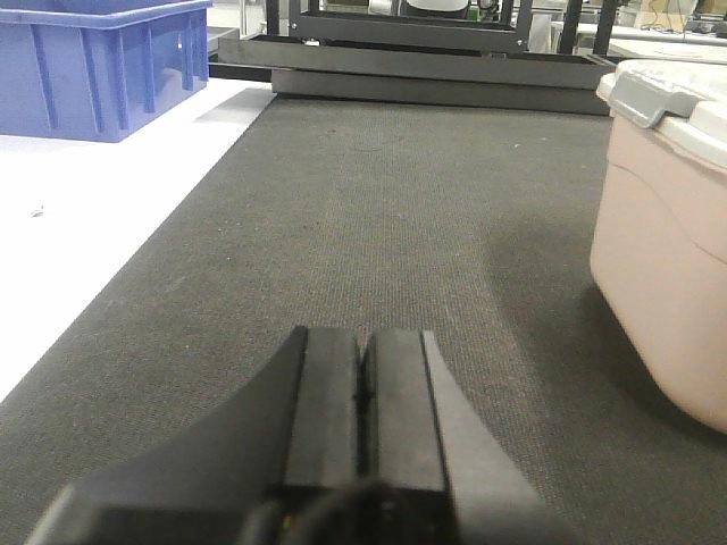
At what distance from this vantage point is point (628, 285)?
13.62 inches

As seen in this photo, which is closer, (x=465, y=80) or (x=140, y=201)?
(x=140, y=201)

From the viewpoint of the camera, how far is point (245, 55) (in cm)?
100.7

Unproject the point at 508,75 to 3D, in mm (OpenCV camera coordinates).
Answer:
(266, -289, 941)

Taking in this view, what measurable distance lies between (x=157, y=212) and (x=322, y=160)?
221 mm

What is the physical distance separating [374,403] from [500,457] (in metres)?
0.02

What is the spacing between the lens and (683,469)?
27.0 cm

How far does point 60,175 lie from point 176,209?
0.638ft

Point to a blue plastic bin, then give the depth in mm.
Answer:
(92, 63), 698 mm

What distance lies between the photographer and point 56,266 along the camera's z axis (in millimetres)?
434

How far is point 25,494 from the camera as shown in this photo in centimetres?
24.3

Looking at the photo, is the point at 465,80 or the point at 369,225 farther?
the point at 465,80

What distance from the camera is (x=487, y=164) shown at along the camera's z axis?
69.8 centimetres

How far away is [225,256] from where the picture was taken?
451mm

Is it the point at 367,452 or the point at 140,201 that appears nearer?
the point at 367,452

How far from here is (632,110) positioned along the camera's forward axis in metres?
0.33

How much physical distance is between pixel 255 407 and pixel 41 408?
0.846ft

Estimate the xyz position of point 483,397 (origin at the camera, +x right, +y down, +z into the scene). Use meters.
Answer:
(0.074, 0.083, 0.310)
